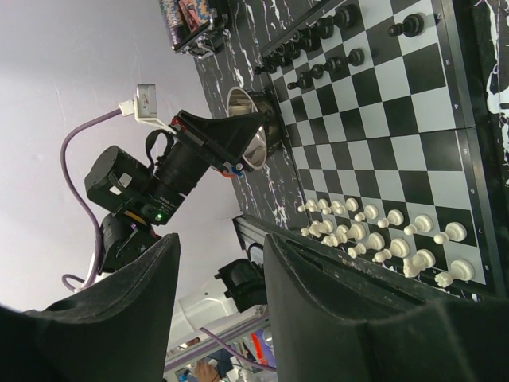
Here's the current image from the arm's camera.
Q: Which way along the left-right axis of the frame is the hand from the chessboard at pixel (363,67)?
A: left
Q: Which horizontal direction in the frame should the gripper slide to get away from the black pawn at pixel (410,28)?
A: left
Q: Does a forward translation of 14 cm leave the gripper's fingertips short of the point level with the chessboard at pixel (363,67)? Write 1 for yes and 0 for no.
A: 1
